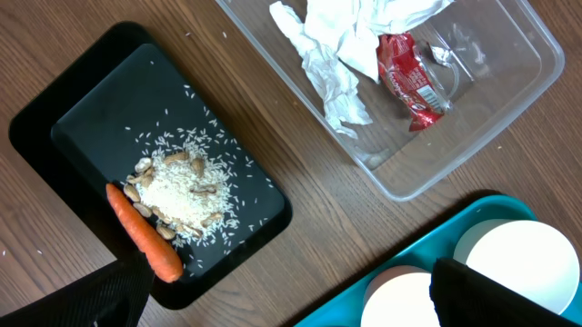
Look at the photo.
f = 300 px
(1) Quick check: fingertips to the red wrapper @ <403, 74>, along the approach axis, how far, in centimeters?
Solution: The red wrapper @ <403, 74>: 24.9 cm.
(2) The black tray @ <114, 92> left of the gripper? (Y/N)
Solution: Y
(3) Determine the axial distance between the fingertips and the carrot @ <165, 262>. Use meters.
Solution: 0.174 m more.
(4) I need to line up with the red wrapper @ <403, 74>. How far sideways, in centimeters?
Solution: I'd say 11.6 cm to the right.
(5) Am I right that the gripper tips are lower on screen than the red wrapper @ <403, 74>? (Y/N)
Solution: Y.
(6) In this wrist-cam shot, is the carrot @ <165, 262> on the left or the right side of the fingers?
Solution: It's left for the carrot @ <165, 262>.
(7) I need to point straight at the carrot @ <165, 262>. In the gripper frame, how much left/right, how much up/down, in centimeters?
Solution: Shift 14.1 cm to the left and 16.9 cm down.
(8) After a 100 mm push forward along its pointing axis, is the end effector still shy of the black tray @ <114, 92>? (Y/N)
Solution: Y
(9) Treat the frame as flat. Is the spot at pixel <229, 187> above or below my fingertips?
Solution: The spot at pixel <229, 187> appears above the fingertips in the frame.
